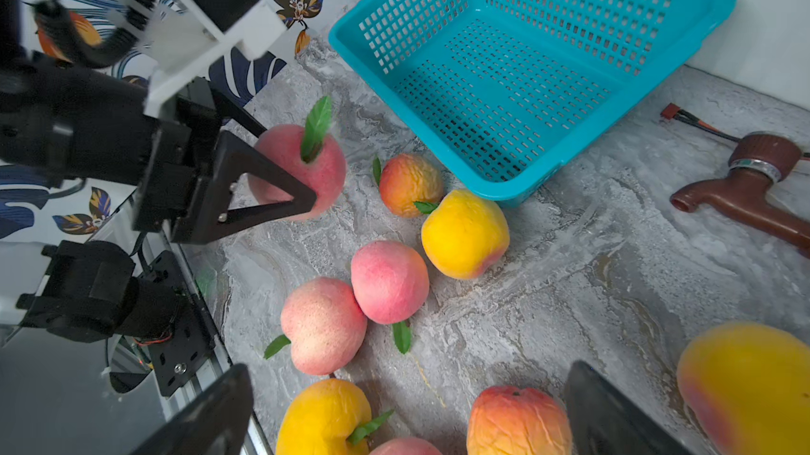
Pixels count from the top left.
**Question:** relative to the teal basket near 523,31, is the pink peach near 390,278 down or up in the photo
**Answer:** Down

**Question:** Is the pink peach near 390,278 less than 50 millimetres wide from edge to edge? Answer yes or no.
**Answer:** No

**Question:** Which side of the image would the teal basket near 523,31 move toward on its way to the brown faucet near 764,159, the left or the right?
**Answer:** Right

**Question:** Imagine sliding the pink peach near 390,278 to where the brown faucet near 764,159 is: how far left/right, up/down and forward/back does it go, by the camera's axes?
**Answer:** Right: 303 millimetres, up: 94 millimetres, back: 22 millimetres

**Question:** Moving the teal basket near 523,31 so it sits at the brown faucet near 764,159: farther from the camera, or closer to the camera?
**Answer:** Closer

